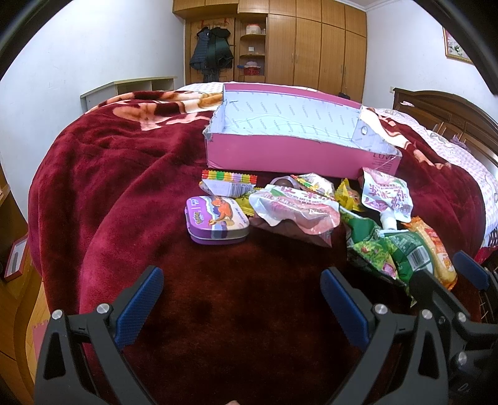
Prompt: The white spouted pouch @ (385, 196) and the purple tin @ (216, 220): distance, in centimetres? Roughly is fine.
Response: It's about 18 cm.

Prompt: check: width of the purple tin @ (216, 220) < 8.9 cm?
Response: Yes.

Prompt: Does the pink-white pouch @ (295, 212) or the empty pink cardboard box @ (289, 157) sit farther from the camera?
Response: The empty pink cardboard box is deeper.

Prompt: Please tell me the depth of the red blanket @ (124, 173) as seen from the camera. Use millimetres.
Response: 206 mm.

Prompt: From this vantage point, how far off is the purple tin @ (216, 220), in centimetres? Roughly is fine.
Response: About 14 cm from the camera.

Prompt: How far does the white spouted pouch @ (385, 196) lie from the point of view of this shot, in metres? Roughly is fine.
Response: Roughly 0.16 m.

